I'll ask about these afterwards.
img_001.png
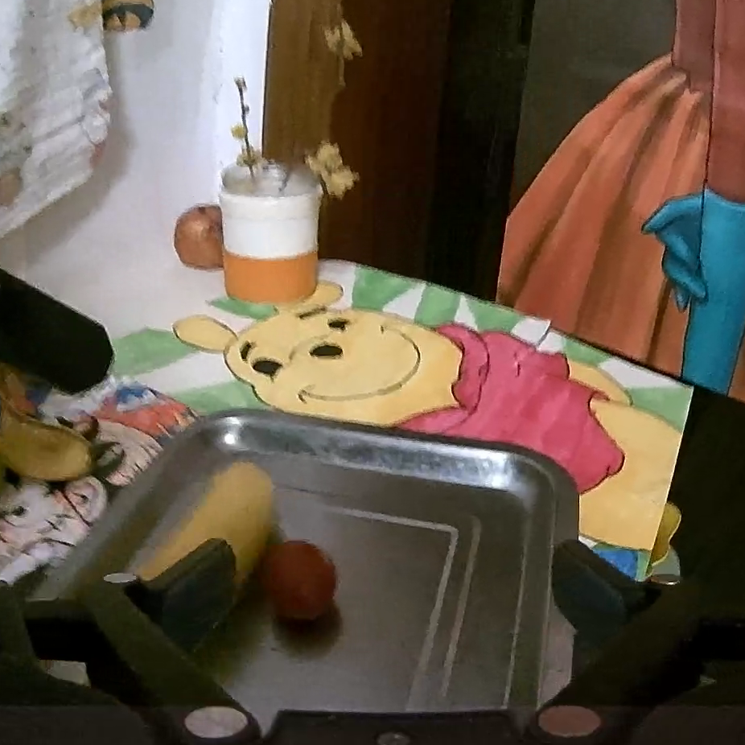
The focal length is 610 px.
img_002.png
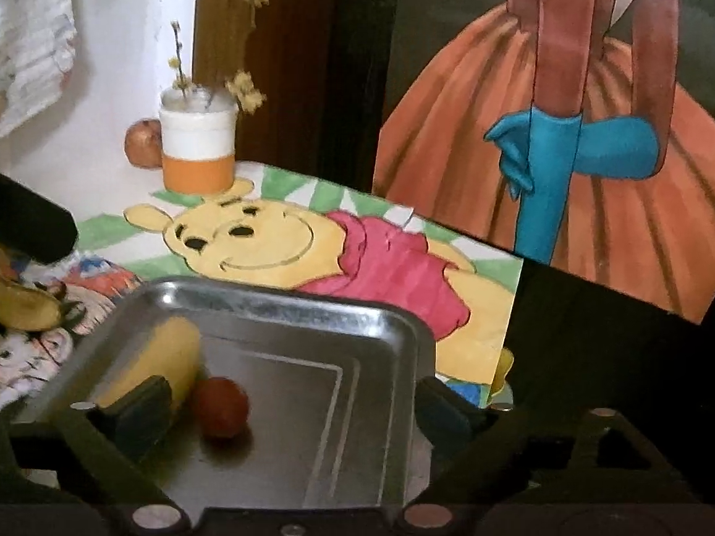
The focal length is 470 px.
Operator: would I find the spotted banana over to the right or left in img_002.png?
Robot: left
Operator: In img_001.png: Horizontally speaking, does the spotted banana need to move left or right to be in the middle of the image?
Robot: right
